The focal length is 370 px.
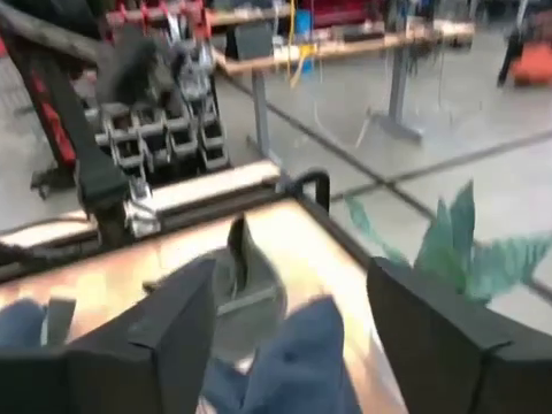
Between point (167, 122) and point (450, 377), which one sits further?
point (167, 122)

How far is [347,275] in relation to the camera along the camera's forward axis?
1.992 ft

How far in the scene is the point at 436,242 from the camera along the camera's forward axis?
34.2 centimetres

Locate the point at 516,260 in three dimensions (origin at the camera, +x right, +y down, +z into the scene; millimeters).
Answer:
(204, 45, 322)

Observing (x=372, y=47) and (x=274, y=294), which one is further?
(x=372, y=47)

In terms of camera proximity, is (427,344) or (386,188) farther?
(386,188)

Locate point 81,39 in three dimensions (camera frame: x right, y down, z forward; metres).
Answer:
(-0.159, -0.136, 0.289)

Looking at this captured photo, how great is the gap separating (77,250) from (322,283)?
17.81 inches

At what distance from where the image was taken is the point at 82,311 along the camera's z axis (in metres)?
0.567

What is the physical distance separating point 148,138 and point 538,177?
257.7cm

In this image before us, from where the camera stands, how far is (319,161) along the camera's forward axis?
2.861 meters

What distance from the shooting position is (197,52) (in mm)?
2135

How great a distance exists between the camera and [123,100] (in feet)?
0.896

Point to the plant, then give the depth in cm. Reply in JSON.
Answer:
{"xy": [461, 248], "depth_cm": 32.9}

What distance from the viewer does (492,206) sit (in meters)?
2.296

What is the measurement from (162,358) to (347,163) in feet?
9.224

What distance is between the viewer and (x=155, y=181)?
2.441 m

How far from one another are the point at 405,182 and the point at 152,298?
2.656 m
